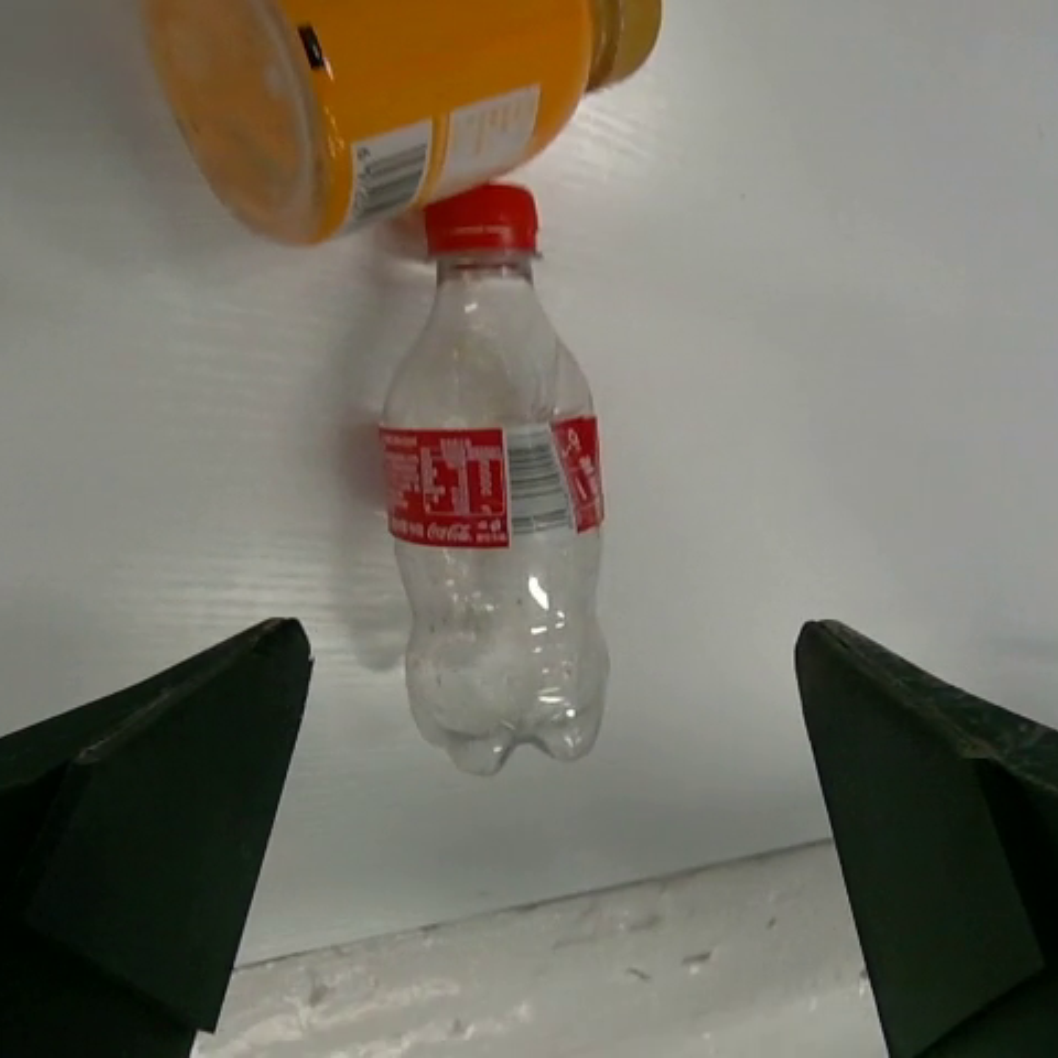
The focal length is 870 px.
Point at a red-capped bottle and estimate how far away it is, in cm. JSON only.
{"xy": [492, 578], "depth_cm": 22.5}
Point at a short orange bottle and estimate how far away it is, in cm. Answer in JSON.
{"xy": [393, 100], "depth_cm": 15.6}
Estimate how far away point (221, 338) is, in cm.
22.3
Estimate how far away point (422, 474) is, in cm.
22.2
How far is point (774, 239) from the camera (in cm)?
30.9
